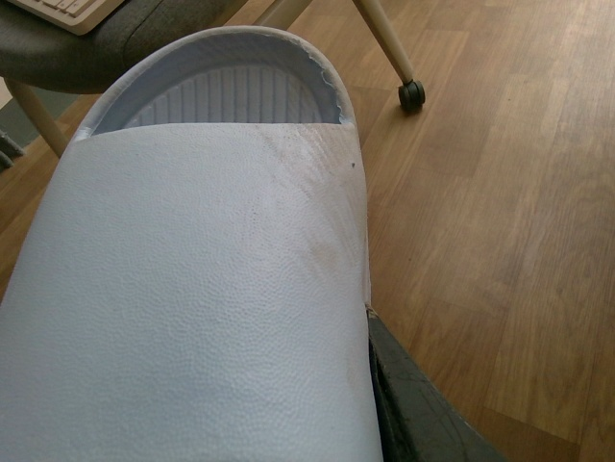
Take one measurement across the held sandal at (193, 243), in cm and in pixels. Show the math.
True span ≈ 6.8 cm
Opposite edges: (24, 243), (365, 243)
Span in pixels = 365 - 24 = 341 px
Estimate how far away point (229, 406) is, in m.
0.057
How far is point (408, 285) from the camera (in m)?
0.583
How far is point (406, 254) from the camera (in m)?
0.607
